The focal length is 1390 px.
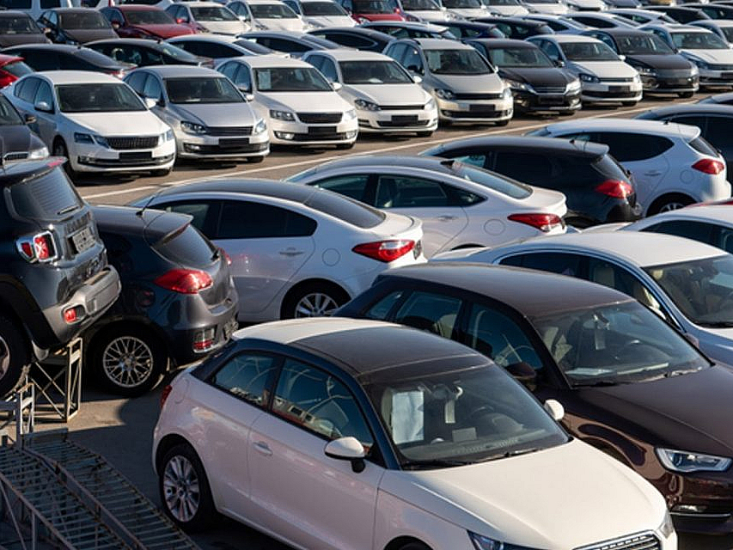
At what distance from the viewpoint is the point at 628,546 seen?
6.98 metres

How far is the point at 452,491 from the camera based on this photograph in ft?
23.1

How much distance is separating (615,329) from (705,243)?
3.10 meters

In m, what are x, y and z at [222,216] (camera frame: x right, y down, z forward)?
(-1.38, -0.56, 13.32)

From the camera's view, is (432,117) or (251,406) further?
(432,117)

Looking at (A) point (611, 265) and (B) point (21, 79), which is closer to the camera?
(A) point (611, 265)

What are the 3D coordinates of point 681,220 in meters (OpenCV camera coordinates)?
(2.92, -0.51, 12.94)

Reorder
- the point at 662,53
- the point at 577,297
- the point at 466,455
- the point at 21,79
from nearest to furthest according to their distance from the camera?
the point at 466,455, the point at 577,297, the point at 21,79, the point at 662,53

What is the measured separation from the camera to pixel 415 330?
8.76m

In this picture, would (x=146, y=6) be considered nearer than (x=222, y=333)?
No

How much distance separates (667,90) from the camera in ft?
104

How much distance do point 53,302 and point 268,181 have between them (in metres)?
4.13

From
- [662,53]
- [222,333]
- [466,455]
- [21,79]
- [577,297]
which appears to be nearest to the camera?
[466,455]

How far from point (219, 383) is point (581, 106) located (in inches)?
892

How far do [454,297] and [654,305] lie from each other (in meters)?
1.95

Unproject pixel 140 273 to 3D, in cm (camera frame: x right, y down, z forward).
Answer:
(-187, -1, 1148)

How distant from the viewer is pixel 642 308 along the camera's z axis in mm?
9778

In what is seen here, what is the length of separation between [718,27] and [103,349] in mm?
27608

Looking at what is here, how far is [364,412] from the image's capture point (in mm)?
7583

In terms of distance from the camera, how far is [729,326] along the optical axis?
10589mm

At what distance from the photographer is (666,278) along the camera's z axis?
1086 cm

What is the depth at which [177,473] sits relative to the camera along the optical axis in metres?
8.68

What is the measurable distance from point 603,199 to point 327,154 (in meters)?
8.51
